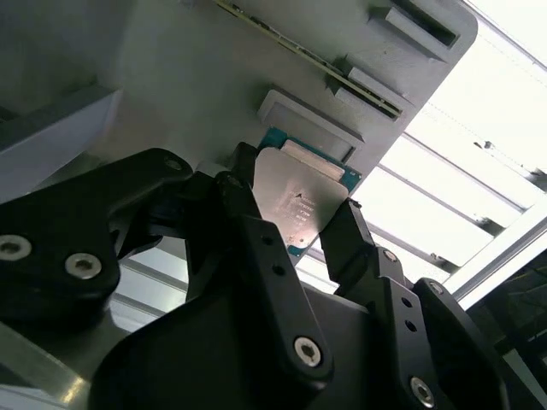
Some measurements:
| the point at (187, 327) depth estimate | 2.6 inches |
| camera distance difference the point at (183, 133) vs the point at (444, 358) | 3.7 inches |
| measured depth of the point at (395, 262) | 4.7 inches |
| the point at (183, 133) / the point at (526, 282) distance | 61.2 inches |
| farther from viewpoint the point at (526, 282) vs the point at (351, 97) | The point at (526, 282) |
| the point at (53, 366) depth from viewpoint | 2.1 inches |
